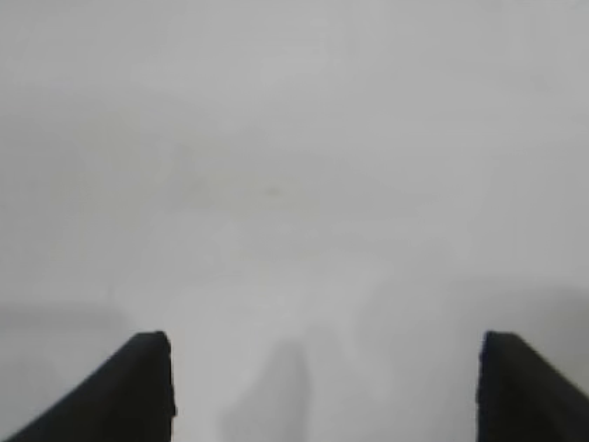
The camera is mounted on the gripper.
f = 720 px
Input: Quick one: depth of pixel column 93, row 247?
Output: Maybe 23.8 cm.
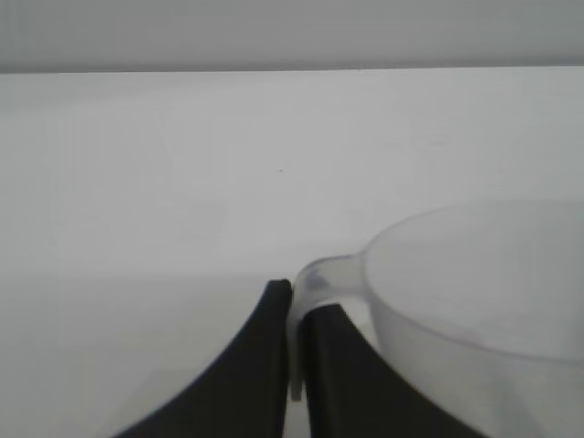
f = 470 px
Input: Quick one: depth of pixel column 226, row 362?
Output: Maybe 8.2 cm.
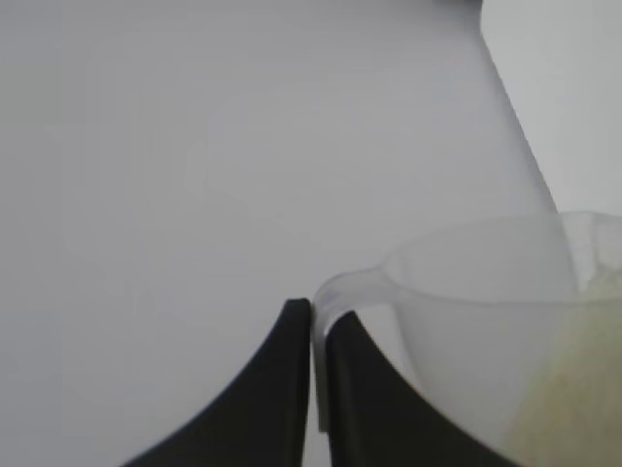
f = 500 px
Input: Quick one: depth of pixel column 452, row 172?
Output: Maybe 57.0 cm.
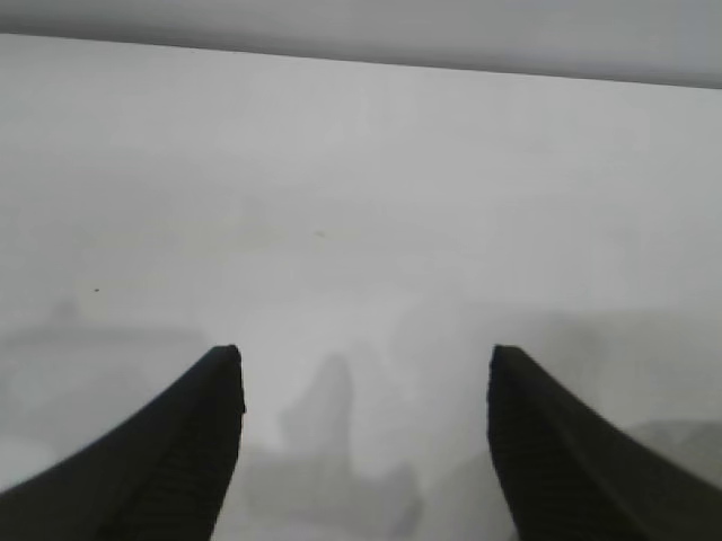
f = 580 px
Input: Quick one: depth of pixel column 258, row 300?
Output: Maybe 24.1 cm.
